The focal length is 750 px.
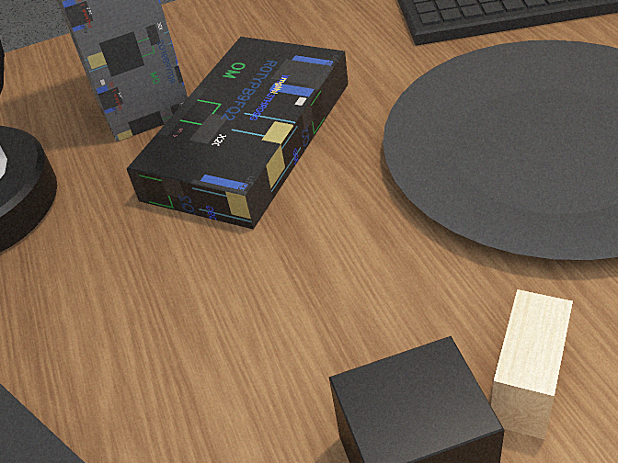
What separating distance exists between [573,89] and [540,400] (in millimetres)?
313

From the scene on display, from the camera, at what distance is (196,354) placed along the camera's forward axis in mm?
466

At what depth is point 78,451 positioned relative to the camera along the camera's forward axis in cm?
42.8

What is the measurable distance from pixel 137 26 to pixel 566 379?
0.396m

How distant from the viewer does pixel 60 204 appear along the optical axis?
582 millimetres

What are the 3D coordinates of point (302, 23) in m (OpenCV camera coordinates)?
(-0.007, -0.202, 0.726)

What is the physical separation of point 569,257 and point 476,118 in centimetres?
16.5

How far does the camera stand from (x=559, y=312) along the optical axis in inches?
15.84

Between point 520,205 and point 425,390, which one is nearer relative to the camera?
point 425,390

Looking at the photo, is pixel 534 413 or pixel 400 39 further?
pixel 400 39

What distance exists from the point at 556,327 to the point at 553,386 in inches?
1.45

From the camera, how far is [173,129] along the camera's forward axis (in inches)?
22.59

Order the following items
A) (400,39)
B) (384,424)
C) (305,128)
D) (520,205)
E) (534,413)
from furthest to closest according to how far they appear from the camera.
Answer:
1. (400,39)
2. (305,128)
3. (520,205)
4. (534,413)
5. (384,424)

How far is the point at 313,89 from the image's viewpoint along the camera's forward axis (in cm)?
58.8

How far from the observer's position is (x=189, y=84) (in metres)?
0.676

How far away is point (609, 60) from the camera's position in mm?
603

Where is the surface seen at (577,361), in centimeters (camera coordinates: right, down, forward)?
(15.4, 7.5, 43.0)
